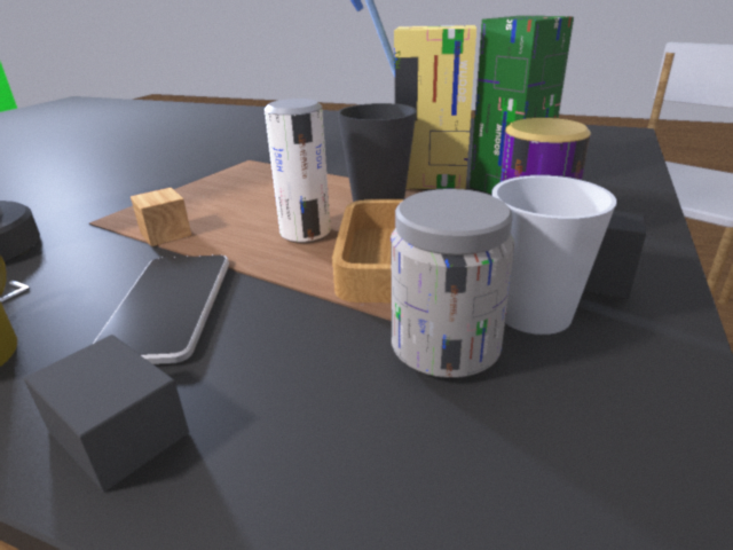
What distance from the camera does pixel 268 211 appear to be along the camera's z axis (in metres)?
0.595

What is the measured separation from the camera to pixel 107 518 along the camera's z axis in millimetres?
255

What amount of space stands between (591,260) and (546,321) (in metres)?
0.054

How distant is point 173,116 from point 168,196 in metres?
0.644

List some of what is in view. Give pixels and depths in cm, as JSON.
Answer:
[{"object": "box", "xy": [515, 84], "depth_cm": 54.9}, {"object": "block", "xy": [162, 215], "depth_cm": 51.5}, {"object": "phone", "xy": [167, 307], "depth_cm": 40.5}]

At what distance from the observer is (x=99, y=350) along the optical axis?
307mm

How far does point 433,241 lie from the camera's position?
286mm

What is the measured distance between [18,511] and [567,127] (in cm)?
48.3

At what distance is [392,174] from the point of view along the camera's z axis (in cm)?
55.3

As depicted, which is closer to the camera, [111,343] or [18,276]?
[111,343]

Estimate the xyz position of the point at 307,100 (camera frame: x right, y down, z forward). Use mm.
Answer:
(-56, -166, 481)

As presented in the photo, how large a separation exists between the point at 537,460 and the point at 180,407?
0.666 ft

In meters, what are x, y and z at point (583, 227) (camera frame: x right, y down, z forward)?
(0.138, -0.030, 0.322)

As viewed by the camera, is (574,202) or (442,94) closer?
(574,202)

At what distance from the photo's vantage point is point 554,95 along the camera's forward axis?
578 millimetres

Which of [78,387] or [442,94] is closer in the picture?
[78,387]

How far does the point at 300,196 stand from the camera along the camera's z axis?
1.600ft

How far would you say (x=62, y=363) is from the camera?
0.972 ft
